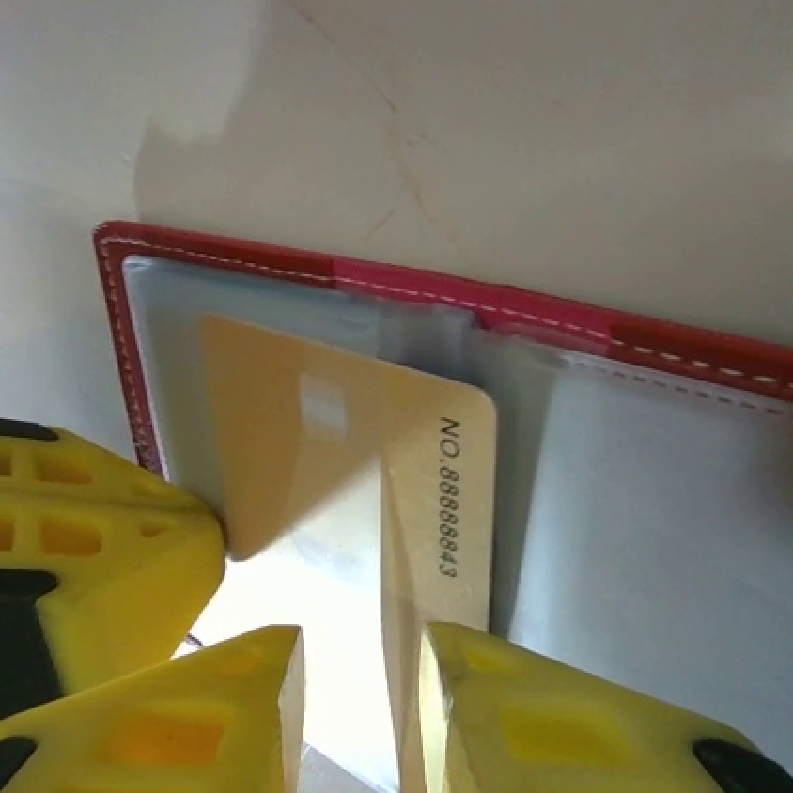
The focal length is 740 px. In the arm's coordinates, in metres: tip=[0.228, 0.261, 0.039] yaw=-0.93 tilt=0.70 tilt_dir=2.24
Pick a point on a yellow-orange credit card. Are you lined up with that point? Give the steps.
Yellow-orange credit card: pixel (376, 472)
Going straight down, the gripper lands at: (444, 586)
Error right in the image ≈ -0.012 m
Error up in the image ≈ 0.015 m
Image right, in the arm's axes = (cos(yaw), sin(yaw)) = (cos(-0.93), sin(-0.93)) = (0.598, -0.802)
Image up, in the arm's axes = (-sin(yaw), cos(yaw)) = (0.802, 0.598)
Move = error right · image right + error up · image up = -0.012 · (0.598, -0.802) + 0.015 · (0.802, 0.598) = (0.005, 0.019) m
New position = tip + move = (0.228, 0.261) + (0.005, 0.019) = (0.233, 0.280) m
Length of the move = √(0.005² + 0.019²) = 0.01965 m
Lined up (within 0.02 m)? 0.01965 < 0.02, so yes
